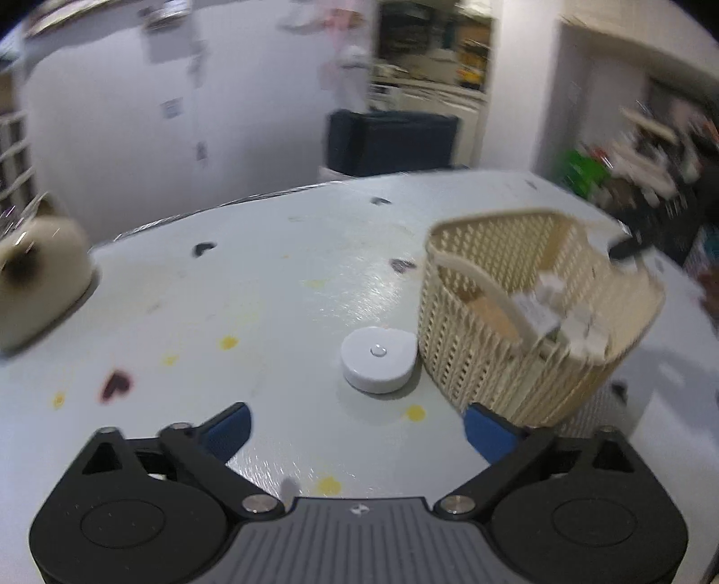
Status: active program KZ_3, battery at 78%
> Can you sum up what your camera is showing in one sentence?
My gripper is over a white table with dark hearts and yellow spots, where a round white object sits beside a cream woven-style basket.
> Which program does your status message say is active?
KZ_3
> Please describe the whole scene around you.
I'm facing a white table marked with dark hearts and yellow spots, with my two gripper fingers in the foreground. A round white object sits next to a cream basket holding a few items, and a rounded cream object is at the left edge. Behind the table are a pale wall, a dark chair-like object and a cluttered, blurry area with cabinets.
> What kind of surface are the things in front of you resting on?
A white table with hearts and dots
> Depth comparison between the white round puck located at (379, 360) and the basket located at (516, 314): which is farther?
the white round puck
